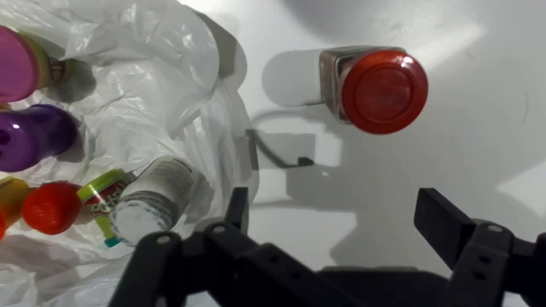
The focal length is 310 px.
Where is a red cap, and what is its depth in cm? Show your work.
Position in the image: (385, 83)
Endpoints: (359, 128), (410, 56)
Apparent size = √((410 - 359)² + (128 - 56)²) = 88 px
True size ≈ 4.3 cm
Depth = focal length × true size / apparent size = 310 × 4.3 / 88 = 15.1 cm
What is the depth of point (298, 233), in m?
0.316
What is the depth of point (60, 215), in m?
0.269
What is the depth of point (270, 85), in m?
0.265
